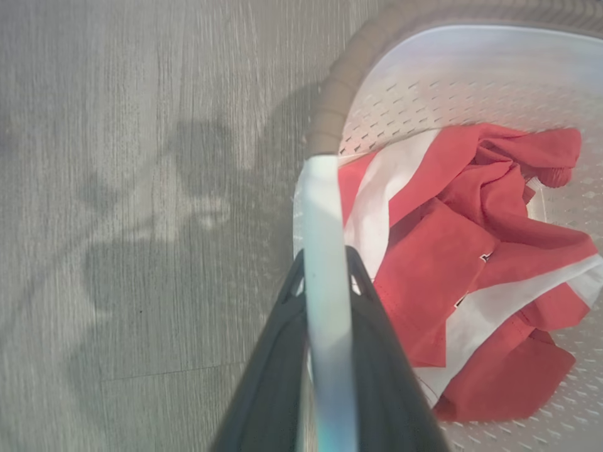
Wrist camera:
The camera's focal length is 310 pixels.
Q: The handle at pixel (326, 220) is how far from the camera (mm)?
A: That's 80 mm.
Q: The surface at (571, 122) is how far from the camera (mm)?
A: That's 189 mm.
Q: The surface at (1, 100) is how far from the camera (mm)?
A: That's 201 mm.
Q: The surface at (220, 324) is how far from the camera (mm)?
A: That's 229 mm.
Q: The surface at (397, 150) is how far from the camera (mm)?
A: That's 196 mm.
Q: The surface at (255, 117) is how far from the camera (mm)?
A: That's 229 mm.
